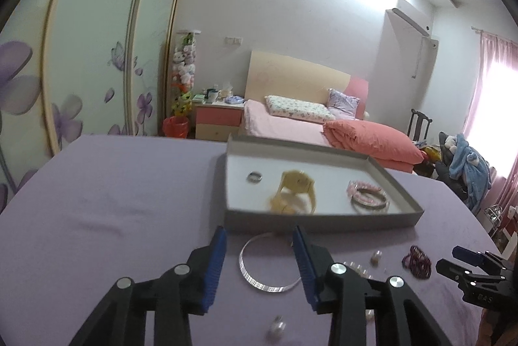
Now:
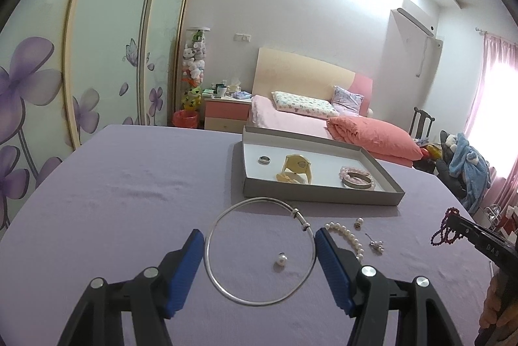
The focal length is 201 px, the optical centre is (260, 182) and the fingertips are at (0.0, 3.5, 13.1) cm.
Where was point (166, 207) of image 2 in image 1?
[122, 245]
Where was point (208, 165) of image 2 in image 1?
[182, 186]
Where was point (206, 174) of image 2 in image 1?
[178, 199]
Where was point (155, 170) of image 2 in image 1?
[117, 194]
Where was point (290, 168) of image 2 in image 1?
[287, 186]
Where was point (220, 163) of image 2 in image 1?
[197, 182]
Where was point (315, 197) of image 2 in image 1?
[319, 228]
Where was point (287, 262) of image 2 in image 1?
[285, 330]
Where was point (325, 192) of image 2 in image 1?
[335, 222]
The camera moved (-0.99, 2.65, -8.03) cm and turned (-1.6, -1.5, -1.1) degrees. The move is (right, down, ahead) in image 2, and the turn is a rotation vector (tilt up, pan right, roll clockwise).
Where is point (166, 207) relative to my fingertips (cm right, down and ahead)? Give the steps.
Same point in image 1: (122, 245)
Lens distortion: too large to triangulate
Depth by eye ~ 25.2 cm
Right of the camera ~ -12.8 cm
Down from the camera ~ 3.4 cm
From the fingertips = (right, down, depth) - fingertips = (-12.8, 3.4, 25.2) - (0.0, 3.5, 13.1) = (-12.8, -0.1, 12.1) cm
Is that point where the fingertips would close? no
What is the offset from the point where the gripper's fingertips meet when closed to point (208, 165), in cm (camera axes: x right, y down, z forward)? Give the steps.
Same point in image 1: (182, 186)
Lens distortion: too large to triangulate
Depth by eye ~ 35.2 cm
Right of the camera ~ -9.3 cm
Down from the camera ~ -3.0 cm
From the fingertips = (right, down, depth) - fingertips = (-9.3, -3.0, 35.2) - (0.0, 3.5, 13.1) = (-9.3, -6.5, 22.1) cm
Is that point where the fingertips would close? no
